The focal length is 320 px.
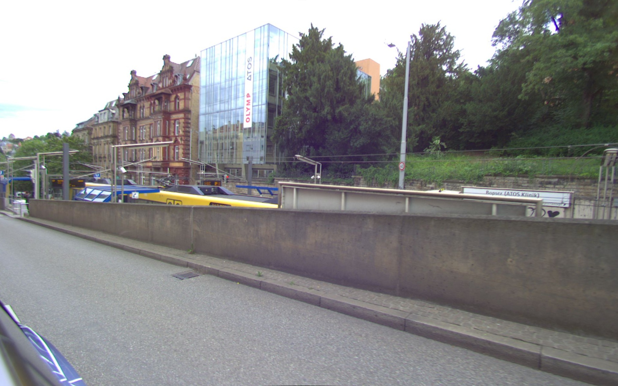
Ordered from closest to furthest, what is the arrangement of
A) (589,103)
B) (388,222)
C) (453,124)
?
(388,222) < (589,103) < (453,124)

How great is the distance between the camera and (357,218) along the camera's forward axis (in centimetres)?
443

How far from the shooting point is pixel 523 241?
3218 millimetres

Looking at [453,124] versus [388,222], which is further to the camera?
[453,124]

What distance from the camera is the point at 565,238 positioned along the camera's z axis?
9.78 ft

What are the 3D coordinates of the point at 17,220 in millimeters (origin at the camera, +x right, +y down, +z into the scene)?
(-17514, 1721, 19586)

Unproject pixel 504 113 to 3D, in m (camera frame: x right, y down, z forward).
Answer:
(14.87, -5.68, 23.83)

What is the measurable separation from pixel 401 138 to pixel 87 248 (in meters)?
22.4

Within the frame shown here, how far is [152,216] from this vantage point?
8656mm

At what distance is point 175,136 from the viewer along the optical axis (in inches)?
1878

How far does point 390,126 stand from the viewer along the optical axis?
25691mm

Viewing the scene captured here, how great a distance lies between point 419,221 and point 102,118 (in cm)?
8074

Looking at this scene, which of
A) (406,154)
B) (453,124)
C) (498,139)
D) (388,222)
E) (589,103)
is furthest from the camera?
(406,154)

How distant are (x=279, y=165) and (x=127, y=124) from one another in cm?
3628

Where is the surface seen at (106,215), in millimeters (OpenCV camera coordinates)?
(-6827, 791, 11079)

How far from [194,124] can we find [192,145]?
294 centimetres

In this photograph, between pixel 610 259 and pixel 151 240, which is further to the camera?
pixel 151 240

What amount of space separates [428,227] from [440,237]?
165mm

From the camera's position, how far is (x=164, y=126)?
48.5 meters

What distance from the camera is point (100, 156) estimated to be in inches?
2750

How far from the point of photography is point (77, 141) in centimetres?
6740

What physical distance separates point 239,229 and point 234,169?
41426 millimetres

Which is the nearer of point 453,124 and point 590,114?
point 590,114
